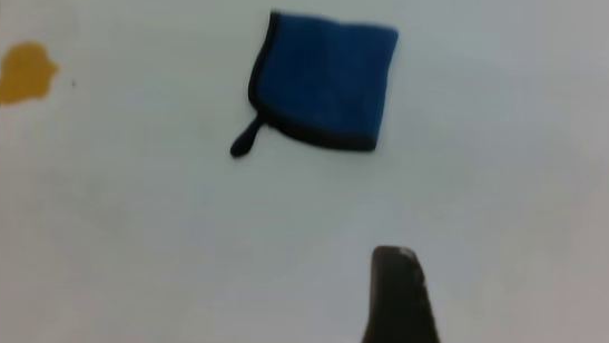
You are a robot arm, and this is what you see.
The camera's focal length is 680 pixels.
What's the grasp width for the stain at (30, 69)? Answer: 4.9 centimetres
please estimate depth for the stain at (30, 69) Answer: 60.2 centimetres
